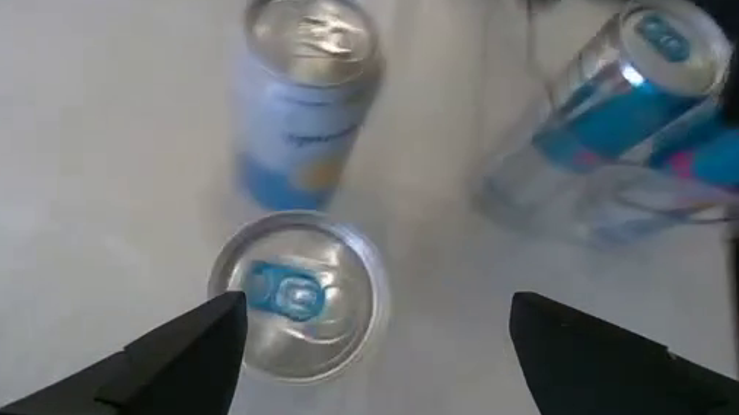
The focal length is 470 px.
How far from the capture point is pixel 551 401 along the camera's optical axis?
3.56 inches

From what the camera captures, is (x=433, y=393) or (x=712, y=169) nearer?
(x=712, y=169)

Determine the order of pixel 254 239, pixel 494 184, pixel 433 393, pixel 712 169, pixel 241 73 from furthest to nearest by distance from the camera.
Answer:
pixel 494 184, pixel 433 393, pixel 712 169, pixel 241 73, pixel 254 239

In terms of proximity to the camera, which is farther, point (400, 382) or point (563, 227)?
point (563, 227)

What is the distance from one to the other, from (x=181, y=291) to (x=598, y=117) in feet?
0.74

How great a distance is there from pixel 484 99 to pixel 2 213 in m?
0.31

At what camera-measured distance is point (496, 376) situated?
27.7cm

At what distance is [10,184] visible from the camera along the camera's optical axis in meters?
0.25

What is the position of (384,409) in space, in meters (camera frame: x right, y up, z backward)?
(0.008, -0.111, -0.254)

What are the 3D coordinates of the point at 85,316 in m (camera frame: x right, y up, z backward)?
(-0.148, -0.057, -0.234)

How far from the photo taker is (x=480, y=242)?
0.31 meters

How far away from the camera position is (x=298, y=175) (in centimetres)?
22.7

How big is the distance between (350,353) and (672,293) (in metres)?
0.30

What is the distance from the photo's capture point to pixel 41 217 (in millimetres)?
247

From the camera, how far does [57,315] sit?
0.757 feet

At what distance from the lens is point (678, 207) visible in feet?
0.87

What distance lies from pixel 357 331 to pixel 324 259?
0.070 feet
